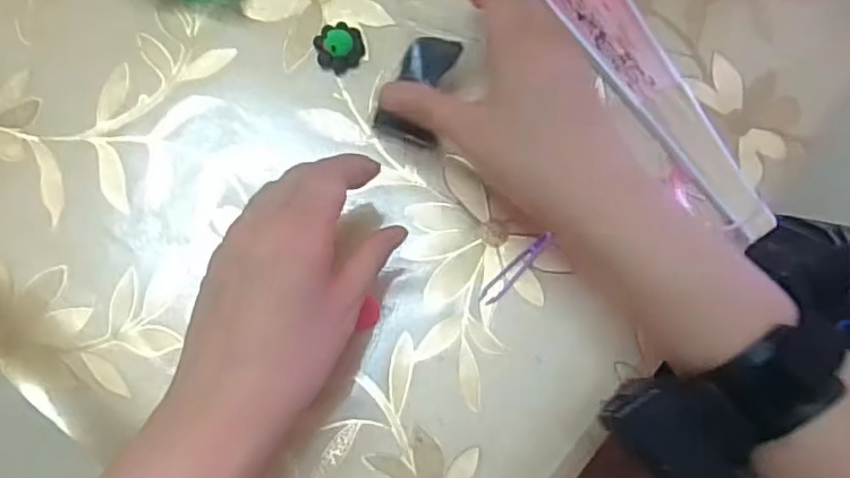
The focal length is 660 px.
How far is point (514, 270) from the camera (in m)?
0.39
